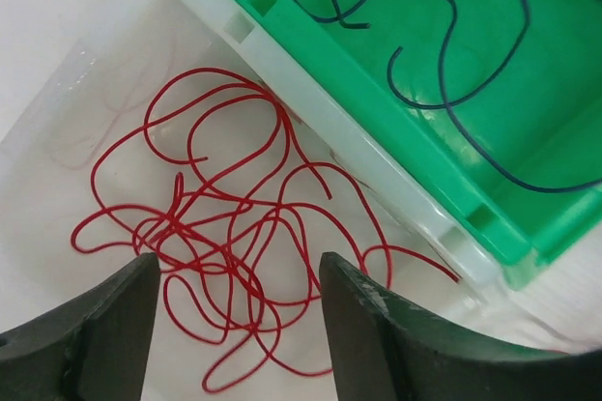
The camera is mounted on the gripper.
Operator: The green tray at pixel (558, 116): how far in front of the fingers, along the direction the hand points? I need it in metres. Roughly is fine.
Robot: 0.07
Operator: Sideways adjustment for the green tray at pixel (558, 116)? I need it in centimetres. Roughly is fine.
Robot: right 14
